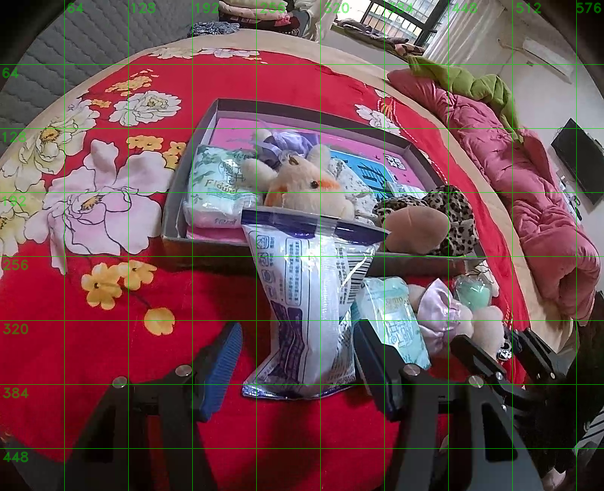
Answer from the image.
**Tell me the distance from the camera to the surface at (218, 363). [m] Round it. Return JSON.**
{"value_m": 0.08}

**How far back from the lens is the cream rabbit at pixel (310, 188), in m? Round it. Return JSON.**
{"value_m": 0.13}

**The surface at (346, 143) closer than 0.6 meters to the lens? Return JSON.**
{"value": true}

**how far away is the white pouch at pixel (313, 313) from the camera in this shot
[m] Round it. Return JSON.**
{"value_m": 0.10}

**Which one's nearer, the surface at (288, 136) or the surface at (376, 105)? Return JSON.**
{"value": "surface at (288, 136)"}

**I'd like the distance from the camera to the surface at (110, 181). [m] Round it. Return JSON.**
{"value_m": 0.15}

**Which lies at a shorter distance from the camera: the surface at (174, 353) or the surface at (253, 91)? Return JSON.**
{"value": "surface at (174, 353)"}

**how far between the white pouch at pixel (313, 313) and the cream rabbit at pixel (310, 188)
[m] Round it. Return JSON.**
{"value_m": 0.07}

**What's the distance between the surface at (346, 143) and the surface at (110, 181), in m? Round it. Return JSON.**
{"value_m": 0.29}

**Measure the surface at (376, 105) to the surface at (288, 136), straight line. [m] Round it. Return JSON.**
{"value_m": 0.42}

